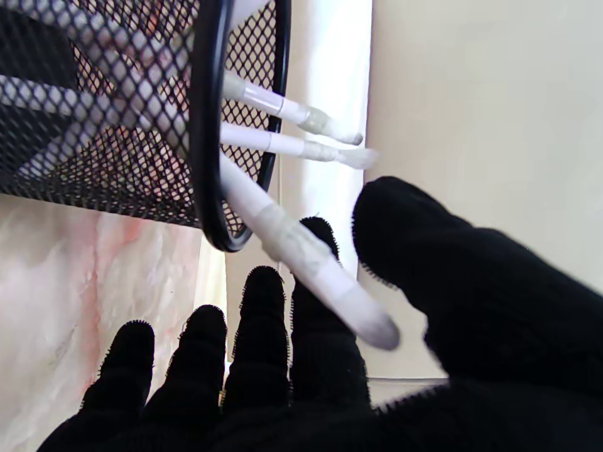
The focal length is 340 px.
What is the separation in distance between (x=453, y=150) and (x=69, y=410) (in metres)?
0.348

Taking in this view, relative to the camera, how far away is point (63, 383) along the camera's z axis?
0.576ft

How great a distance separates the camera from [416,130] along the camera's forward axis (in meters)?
0.325

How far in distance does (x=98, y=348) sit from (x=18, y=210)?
0.116 meters

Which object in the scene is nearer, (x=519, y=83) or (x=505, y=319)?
(x=505, y=319)

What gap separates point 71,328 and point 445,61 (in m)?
0.353

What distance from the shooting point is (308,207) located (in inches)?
11.74

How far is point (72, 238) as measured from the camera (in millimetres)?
166

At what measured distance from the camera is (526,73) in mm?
308

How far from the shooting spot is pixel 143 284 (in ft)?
0.835

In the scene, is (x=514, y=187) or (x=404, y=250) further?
(x=514, y=187)

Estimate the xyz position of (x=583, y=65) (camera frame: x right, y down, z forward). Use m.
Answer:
(0.221, -0.127, 0.300)

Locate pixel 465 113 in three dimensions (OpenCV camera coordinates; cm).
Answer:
(14.0, -9.8, 31.8)

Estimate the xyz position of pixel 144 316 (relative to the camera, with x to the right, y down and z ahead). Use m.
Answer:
(-0.128, 0.074, 0.266)

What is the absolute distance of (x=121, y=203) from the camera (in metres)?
0.098

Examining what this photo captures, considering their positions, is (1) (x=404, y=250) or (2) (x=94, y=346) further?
(2) (x=94, y=346)

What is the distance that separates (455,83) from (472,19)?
5.5cm

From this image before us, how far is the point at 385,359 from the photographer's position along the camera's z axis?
13.45 inches

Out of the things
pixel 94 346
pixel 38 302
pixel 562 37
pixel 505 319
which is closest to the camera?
pixel 505 319

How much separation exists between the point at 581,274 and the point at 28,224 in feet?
1.277

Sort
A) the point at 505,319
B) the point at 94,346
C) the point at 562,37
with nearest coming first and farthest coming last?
the point at 505,319 < the point at 94,346 < the point at 562,37

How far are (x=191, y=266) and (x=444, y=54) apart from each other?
311 millimetres

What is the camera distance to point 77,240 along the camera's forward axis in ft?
0.560
